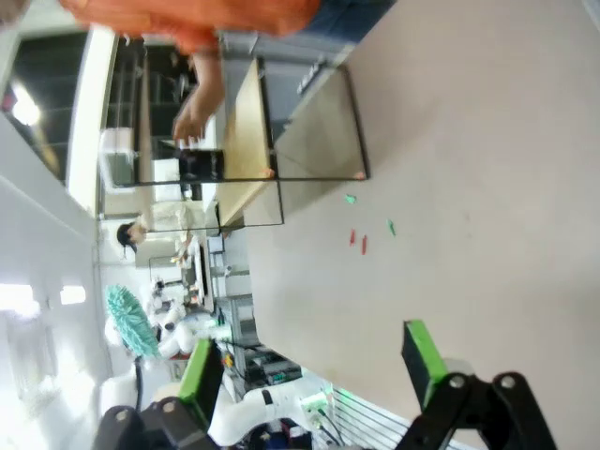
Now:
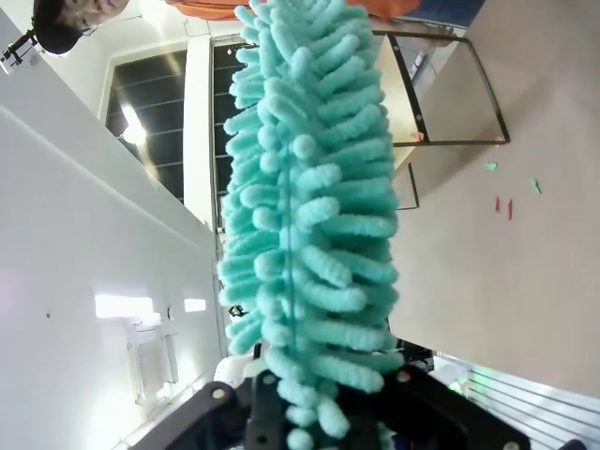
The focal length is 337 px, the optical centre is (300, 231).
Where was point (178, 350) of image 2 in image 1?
[58, 342]
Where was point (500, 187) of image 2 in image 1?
[356, 221]
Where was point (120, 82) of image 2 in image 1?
[23, 58]
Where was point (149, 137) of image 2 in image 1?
[45, 113]
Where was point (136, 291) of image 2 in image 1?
[16, 280]
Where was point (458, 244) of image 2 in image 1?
[315, 267]
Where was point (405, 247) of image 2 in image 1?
[269, 260]
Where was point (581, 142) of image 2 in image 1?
[440, 195]
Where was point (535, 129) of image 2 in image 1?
[396, 172]
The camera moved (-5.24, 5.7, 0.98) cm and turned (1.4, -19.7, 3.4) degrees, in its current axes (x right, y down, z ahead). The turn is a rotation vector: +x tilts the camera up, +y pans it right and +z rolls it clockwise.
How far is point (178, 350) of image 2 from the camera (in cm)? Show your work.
In image 1: (58, 342)
Lens distortion: too large to triangulate
Estimated depth ≈ 357.6 cm
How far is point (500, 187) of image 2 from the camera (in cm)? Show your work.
In image 1: (356, 221)
Lens distortion: too large to triangulate
Estimated depth ≈ 48.0 cm
